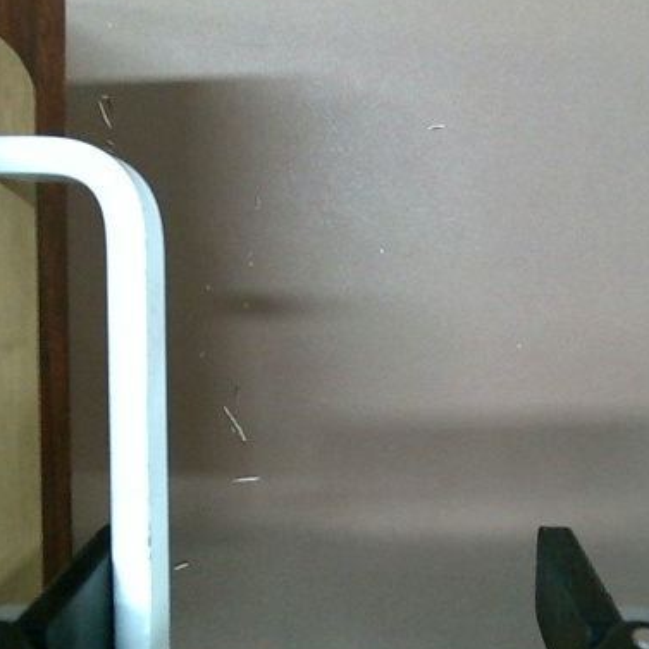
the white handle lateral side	left
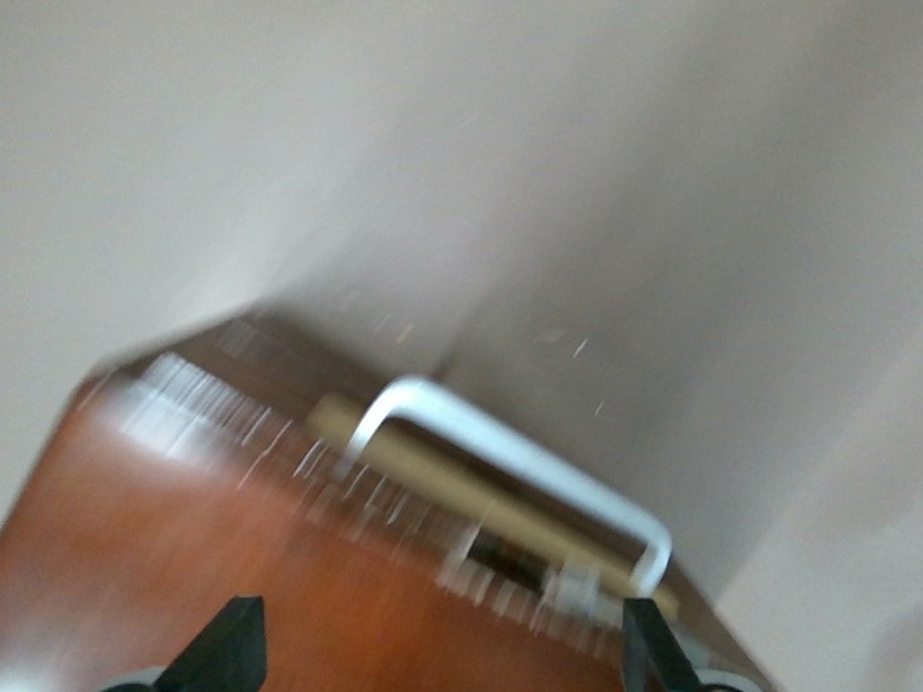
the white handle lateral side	left
